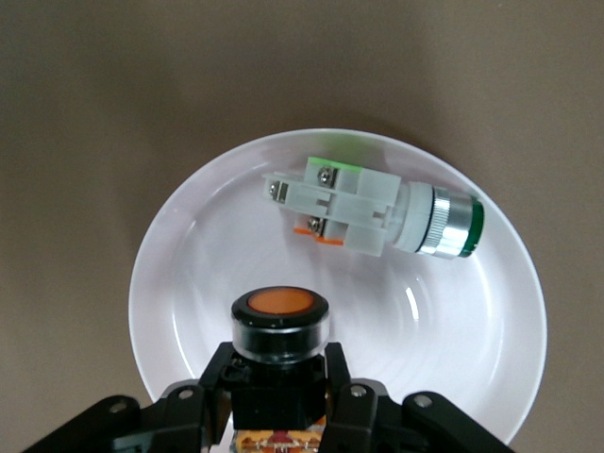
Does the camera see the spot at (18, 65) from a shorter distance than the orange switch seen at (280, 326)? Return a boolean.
false
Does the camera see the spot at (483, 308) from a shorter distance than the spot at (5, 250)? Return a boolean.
true
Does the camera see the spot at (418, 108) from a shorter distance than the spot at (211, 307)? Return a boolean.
true
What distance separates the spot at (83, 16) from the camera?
16.6 centimetres
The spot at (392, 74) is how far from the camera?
15.3 centimetres
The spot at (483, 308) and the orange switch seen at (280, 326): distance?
9.8 centimetres
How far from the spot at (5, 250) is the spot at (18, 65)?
9.7 centimetres
